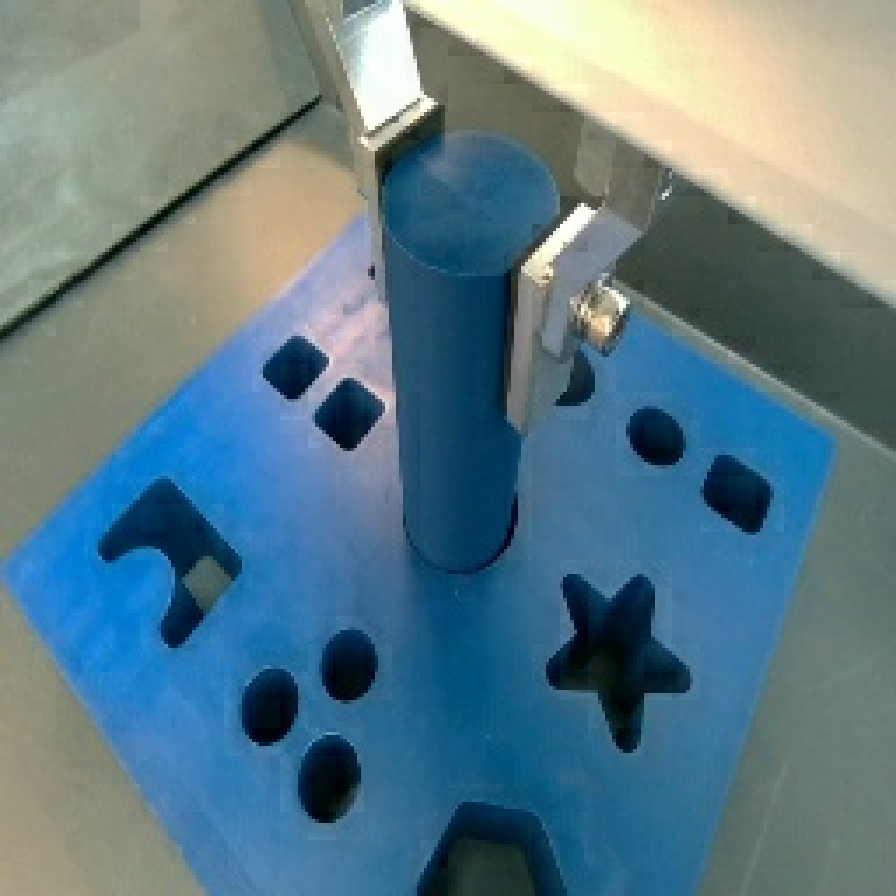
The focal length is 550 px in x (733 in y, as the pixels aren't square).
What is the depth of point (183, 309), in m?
0.326
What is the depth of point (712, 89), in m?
0.071
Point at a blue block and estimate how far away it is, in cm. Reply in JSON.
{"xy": [344, 712], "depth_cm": 16.9}
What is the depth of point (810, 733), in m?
0.209
